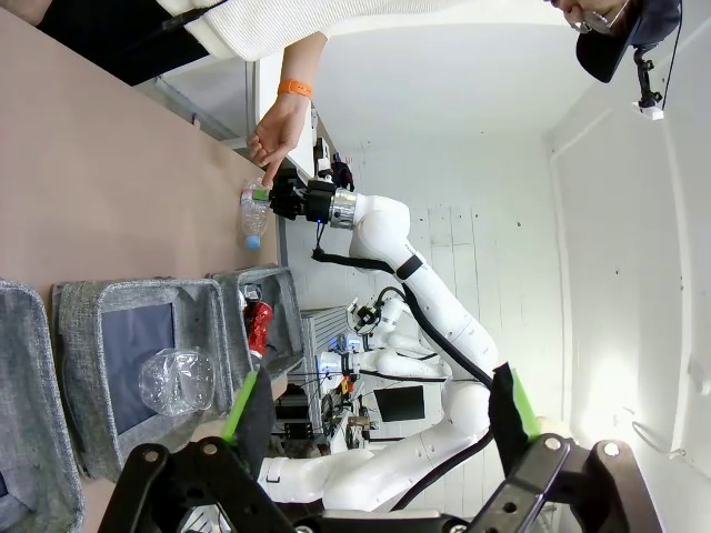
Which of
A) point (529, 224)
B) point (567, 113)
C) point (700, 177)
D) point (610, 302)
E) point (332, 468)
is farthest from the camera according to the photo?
point (529, 224)

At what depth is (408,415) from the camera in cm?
295.8

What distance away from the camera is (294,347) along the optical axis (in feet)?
3.114

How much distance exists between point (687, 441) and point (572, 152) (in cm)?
240.4

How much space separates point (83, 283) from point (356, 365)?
1.819 meters

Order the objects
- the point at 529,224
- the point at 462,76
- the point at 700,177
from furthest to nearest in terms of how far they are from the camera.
the point at 529,224 > the point at 462,76 > the point at 700,177

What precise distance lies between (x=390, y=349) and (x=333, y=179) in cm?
121.1

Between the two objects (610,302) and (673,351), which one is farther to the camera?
(610,302)

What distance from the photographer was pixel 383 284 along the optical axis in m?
3.628

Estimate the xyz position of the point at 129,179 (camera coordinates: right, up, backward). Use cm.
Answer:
(-32.2, 13.2, -49.1)

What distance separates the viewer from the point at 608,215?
2.529m

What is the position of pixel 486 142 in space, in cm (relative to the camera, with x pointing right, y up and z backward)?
(117.3, 121.0, -347.4)

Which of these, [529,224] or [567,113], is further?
[529,224]

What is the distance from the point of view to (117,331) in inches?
17.54

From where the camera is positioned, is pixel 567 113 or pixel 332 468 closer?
pixel 332 468

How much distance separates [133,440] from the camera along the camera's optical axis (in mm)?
438

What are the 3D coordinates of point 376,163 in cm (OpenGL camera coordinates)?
(15.6, 101.8, -364.7)

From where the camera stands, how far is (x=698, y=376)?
1.548 metres

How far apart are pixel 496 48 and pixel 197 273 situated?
2.161 m

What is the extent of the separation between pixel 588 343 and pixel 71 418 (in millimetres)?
3455

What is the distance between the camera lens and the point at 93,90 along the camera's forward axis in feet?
1.321

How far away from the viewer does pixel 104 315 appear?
1.394 feet

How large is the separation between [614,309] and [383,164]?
2350 millimetres
